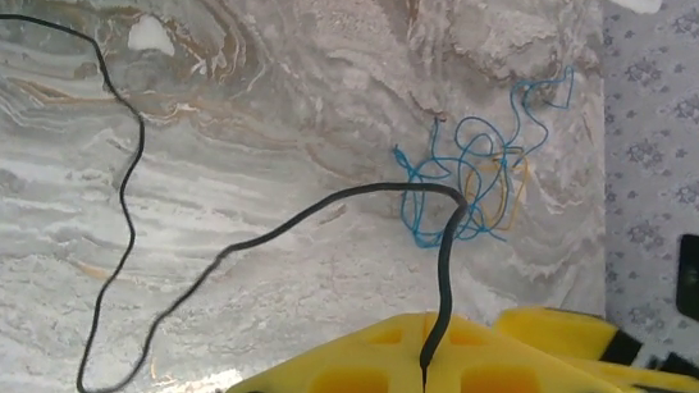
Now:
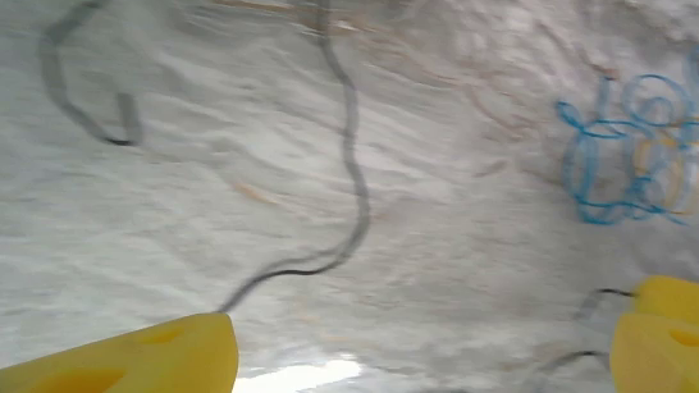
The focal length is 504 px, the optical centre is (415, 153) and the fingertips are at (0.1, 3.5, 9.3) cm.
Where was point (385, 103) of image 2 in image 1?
[228, 172]
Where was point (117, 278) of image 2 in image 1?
out of view
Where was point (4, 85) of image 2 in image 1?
out of view
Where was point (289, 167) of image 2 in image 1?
[137, 244]
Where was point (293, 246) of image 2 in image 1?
[146, 314]
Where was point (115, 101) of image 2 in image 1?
out of view
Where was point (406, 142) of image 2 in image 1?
[250, 204]
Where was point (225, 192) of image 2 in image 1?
[73, 278]
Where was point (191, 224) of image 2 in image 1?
[38, 313]
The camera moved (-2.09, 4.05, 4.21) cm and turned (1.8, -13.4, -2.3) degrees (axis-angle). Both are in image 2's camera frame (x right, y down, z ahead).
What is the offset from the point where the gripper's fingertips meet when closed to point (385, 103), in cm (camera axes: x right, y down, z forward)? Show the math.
Same point in image 1: (228, 172)
Lens distortion: small
Corrected for the turn = (228, 172) rotated by (-1.8, 13.4, 2.3) degrees = (352, 182)
Parallax in y = 182 - 103 = 79 px
Pixels from centre = 182 - 153 = 29 px
Depth = (focal length · move down - pixels from centre · move ahead) / parallax = (504 · 4.05 - 29 · 4.21) / 79 = (2041.2 - 122.09) / 79 = 1919.11 / 79 = 24.3 cm
Right of the camera = (x - centre x) · depth / focal length = (385 - 415) · 24.3 / 504 = -1.4 cm
Down from the camera = (y - centre y) · depth / focal length = (103 - 153) · 24.3 / 504 = -2.4 cm
From the fingertips = (right, down, depth) - fingertips = (-1.4, -2.4, 24.3) - (0.1, 3.5, 9.3) = (-1.5, -5.9, 15.0) cm
Between the fingers? no
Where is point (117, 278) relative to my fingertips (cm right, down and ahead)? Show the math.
Same point in image 1: out of view, so can't triangulate
Depth by eye ≈ 17.8 cm
Right of the camera ≈ -10.7 cm
Down from the camera ≈ 4.5 cm
From the fingertips = (right, down, depth) - fingertips = (-10.7, 4.5, 17.8) - (0.1, 3.5, 9.3) = (-10.8, 1.0, 8.5) cm
Between the fingers? no
